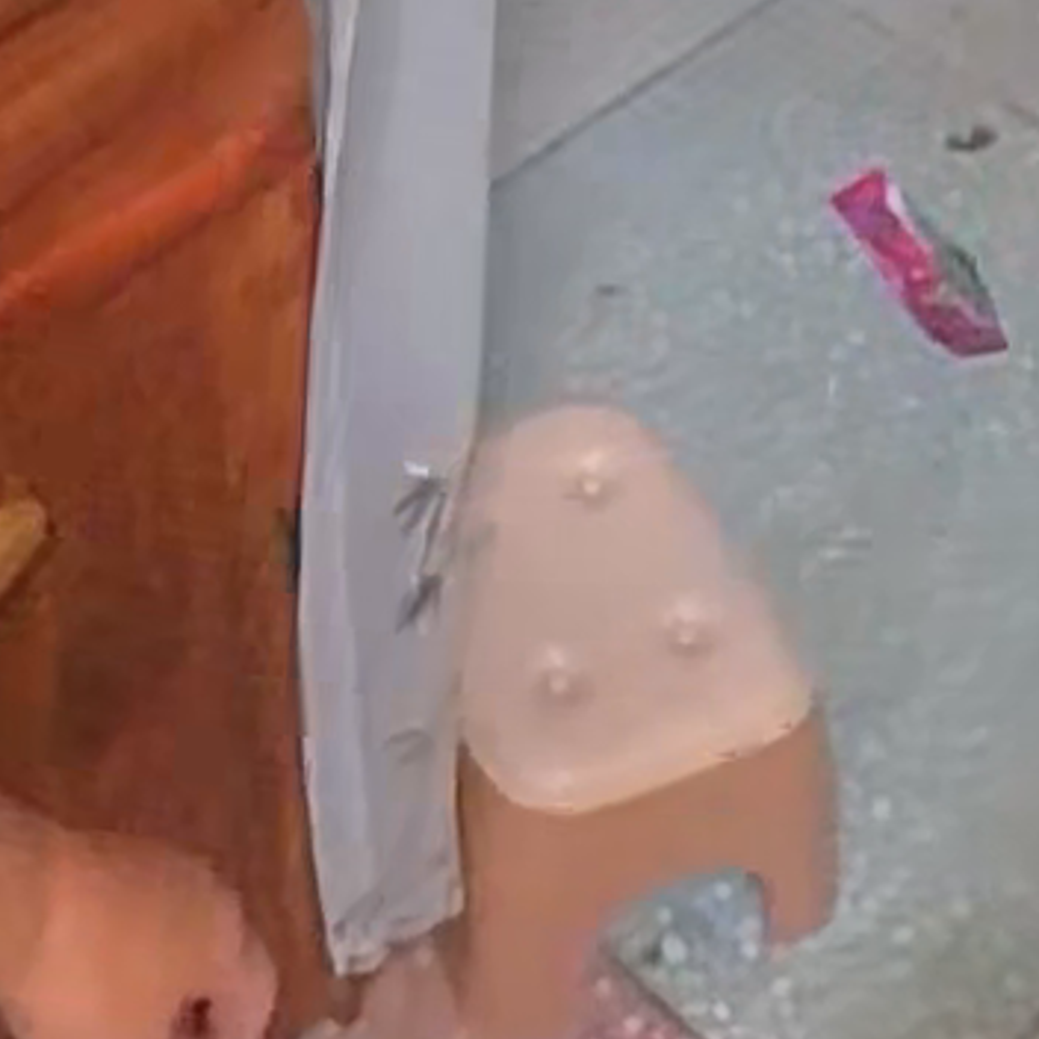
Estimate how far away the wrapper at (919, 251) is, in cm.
170.9
